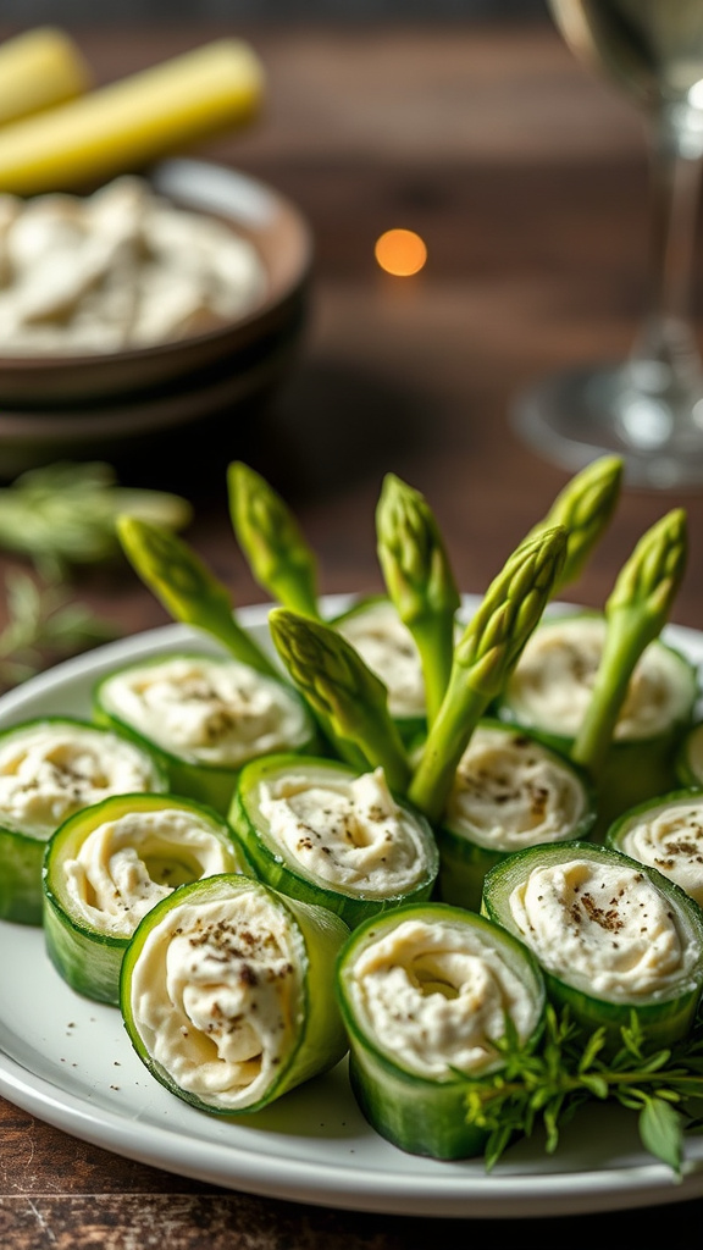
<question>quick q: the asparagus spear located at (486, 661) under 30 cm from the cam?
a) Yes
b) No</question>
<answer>b</answer>
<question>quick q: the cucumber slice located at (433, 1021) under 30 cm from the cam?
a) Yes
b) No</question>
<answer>b</answer>
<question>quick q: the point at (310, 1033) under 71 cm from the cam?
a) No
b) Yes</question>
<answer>b</answer>
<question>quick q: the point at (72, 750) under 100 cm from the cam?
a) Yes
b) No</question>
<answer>a</answer>
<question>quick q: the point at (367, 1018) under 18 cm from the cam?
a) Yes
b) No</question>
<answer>b</answer>
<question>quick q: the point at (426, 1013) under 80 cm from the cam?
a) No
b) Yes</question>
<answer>b</answer>
